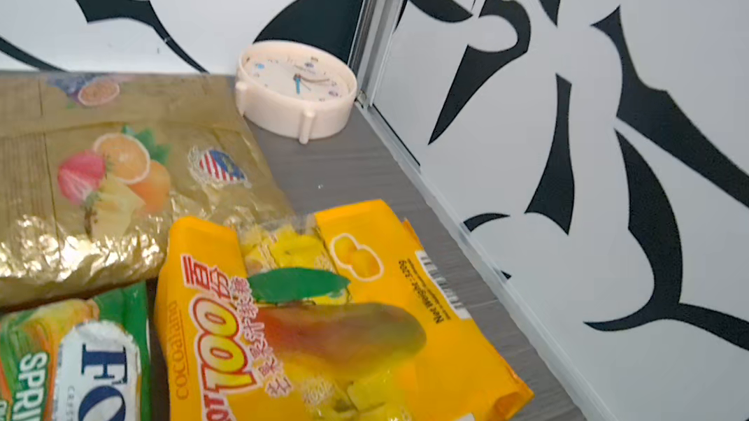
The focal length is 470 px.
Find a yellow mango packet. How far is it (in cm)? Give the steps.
Position in the image: (331, 396)
Endpoints: (169, 391), (503, 360)
Apparent span = √((503 − 169)² + (391 − 360)²) = 335 px
Real span ≈ 15.1 cm
Depth = focal length × real span / apparent span = 470 × 15.1 / 335 = 21.2 cm
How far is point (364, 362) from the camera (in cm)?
22.5
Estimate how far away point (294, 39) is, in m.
0.572
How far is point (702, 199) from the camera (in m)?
0.287
